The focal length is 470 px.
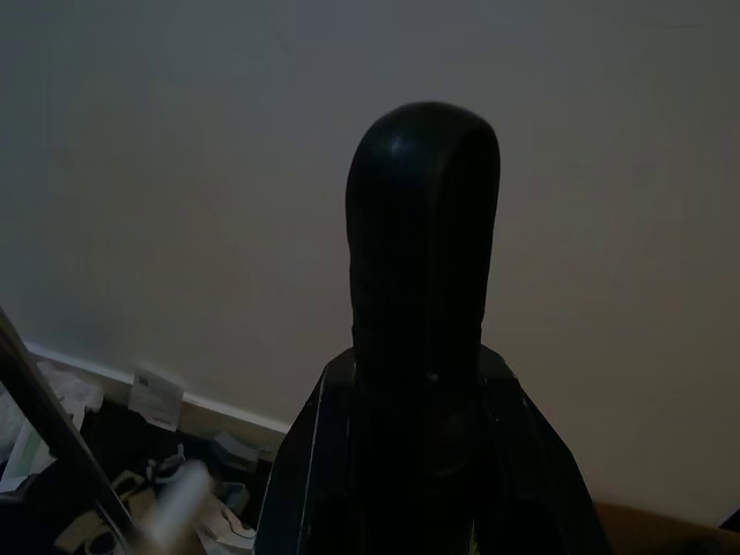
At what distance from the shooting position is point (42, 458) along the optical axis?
0.676 meters

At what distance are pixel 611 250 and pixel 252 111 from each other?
39.5cm

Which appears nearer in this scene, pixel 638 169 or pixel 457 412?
pixel 457 412

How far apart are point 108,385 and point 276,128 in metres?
0.553

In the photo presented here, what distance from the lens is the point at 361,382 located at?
7.4 cm

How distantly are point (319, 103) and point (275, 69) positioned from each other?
53mm

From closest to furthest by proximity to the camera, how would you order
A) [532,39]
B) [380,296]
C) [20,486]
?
[380,296] < [532,39] < [20,486]

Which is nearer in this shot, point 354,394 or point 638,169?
point 354,394

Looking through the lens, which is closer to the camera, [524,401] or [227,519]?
[524,401]

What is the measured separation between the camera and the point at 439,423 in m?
0.069

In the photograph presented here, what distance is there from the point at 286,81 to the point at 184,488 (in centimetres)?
59.9

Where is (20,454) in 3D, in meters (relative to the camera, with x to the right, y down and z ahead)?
(-0.500, 0.269, 0.669)

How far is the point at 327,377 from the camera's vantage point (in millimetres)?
81

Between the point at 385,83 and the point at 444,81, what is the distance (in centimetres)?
5.5

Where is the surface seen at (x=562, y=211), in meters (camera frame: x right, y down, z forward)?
(0.192, -0.056, 0.467)

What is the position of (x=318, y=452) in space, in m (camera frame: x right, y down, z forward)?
(-0.007, 0.026, 0.065)

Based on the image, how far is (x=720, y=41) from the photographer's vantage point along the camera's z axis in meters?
0.371

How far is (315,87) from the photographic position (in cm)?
46.1

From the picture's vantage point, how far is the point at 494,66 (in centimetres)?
41.5

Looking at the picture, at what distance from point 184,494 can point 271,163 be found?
1.675 feet

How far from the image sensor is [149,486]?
0.702 meters

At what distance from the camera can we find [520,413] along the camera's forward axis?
72 millimetres

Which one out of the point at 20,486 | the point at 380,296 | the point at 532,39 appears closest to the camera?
the point at 380,296
